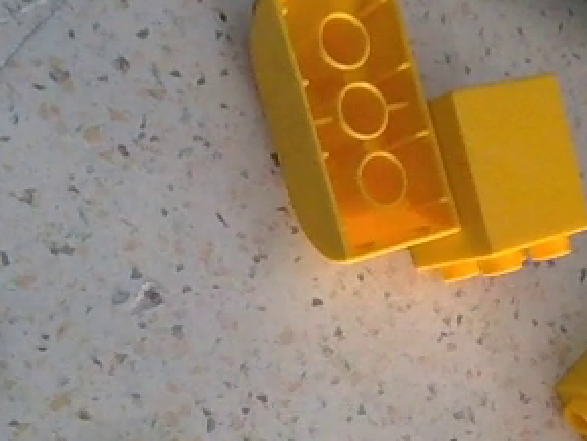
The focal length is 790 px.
What is the depth value of point <305, 407>? -> 18.5 cm
Is it point <512, 360> or point <82, 271> that's farther from the camera? -> Point <512, 360>
What's the straight distance from point <305, 407> over to point <325, 344>? -> 1.6 cm
Depth to point <187, 33>, please. -> 18.9 cm
Find the depth of point <449, 316>. -> 20.6 cm
How far back from the lens is point <486, 415>? -> 20.6 cm
